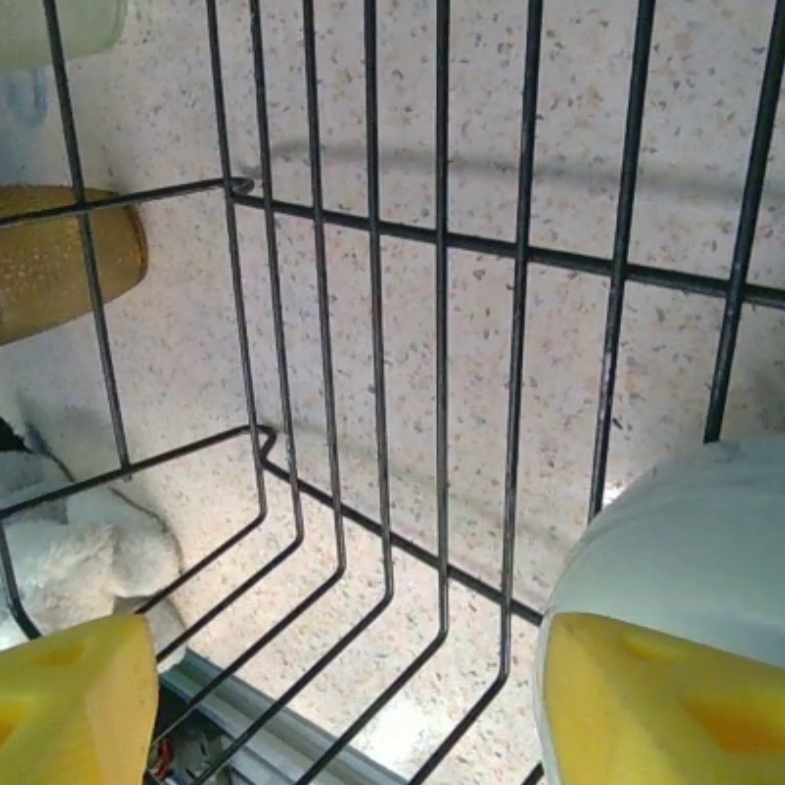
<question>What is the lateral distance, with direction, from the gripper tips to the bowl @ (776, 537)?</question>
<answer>Right: 73 mm</answer>
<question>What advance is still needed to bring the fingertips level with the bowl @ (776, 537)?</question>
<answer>About 35 mm</answer>
